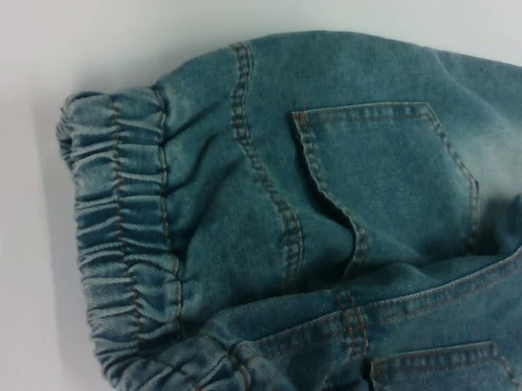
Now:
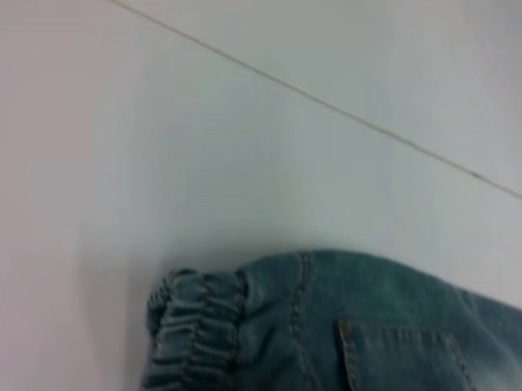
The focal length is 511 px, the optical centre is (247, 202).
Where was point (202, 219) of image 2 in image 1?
[113, 34]
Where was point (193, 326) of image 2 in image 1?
[111, 154]
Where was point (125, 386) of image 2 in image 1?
[52, 225]
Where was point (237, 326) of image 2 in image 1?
[163, 147]
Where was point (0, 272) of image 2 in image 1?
out of view
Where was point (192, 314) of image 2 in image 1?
[105, 142]
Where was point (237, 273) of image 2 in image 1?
[152, 88]
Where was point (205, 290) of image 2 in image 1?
[115, 112]
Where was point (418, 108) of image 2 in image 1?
out of view
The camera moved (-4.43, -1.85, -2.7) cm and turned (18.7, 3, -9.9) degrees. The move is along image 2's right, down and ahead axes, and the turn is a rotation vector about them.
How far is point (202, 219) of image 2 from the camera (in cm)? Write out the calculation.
In image 1: (113, 34)
Lens distortion: small
With the camera's turn undone = (113, 34) rotated by (-18.7, -3, 9.9) degrees = (108, 183)
Disparity in x = 108 - 202 = -94 px
Pixels from centre = 108 - 247 = -139 px
Depth = (focal length × move right - pixels from centre × move ahead) / disparity = (511 × (-4.43) - (-139) × (-2.7)) / (-94) = (-2263.73 - 375.3) / (-94) = -2639.03 / (-94) = 28.1 cm
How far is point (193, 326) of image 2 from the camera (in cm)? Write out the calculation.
In image 1: (111, 154)
Lens distortion: small
With the camera's turn undone = (111, 154) rotated by (-18.7, -3, 9.9) degrees = (75, 297)
Disparity in x = 75 - 193 = -118 px
Pixels from centre = 75 - 247 = -172 px
Depth = (focal length × move right - pixels from centre × move ahead) / disparity = (511 × (-4.43) - (-172) × (-2.7)) / (-118) = (-2263.73 - 464.4) / (-118) = -2728.13 / (-118) = 23.1 cm
